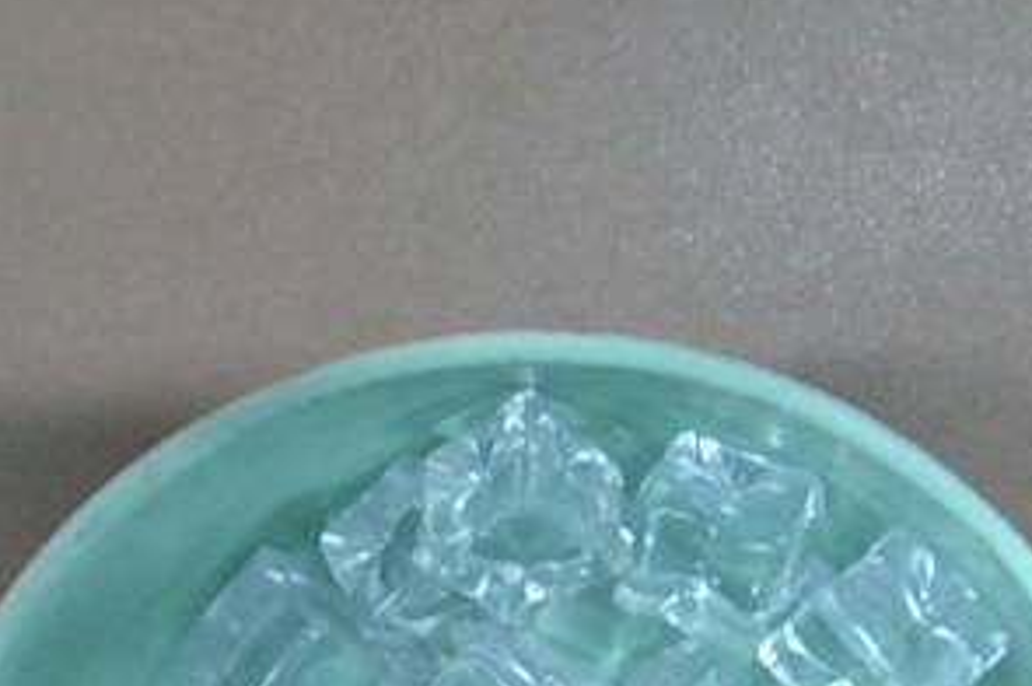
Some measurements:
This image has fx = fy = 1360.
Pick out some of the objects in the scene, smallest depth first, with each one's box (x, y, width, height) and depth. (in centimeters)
clear ice cube: [616, 430, 210, 204], 15.4 cm
clear ice cube: [413, 392, 217, 231], 15.5 cm
clear ice cube: [318, 458, 161, 179], 16.0 cm

